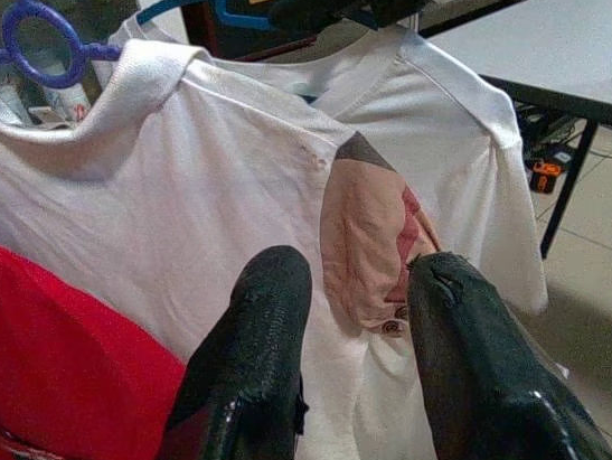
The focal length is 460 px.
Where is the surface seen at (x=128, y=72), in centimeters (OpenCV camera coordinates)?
(-9.2, -8.2, 24.1)

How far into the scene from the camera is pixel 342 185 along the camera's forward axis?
28.3 cm

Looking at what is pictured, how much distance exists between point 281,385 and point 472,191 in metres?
0.292

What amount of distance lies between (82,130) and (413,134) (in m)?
0.206

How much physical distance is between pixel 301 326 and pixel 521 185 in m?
0.284

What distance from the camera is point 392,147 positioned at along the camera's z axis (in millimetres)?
318

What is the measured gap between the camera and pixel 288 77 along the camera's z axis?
1.058 ft

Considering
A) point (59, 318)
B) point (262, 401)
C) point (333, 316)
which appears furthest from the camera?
point (333, 316)

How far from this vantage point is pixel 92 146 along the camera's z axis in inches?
10.71

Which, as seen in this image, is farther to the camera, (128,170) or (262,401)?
(128,170)

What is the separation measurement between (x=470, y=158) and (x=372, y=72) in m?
0.091

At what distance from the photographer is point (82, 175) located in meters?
0.286

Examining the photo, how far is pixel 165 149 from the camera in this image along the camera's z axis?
10.90 inches

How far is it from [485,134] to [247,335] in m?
0.282

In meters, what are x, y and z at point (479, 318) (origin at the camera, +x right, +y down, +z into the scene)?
(0.027, 0.014, 0.070)

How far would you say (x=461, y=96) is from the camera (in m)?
0.294

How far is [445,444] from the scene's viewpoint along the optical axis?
0.233 feet

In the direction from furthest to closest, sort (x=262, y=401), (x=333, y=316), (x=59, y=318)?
(x=333, y=316)
(x=59, y=318)
(x=262, y=401)

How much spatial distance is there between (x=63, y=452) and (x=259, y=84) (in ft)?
0.907

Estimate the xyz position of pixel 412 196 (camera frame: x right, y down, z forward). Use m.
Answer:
(0.067, -0.021, 0.285)

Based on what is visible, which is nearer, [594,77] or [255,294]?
[255,294]

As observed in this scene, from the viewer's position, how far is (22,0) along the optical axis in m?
0.235

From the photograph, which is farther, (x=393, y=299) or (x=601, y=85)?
(x=601, y=85)
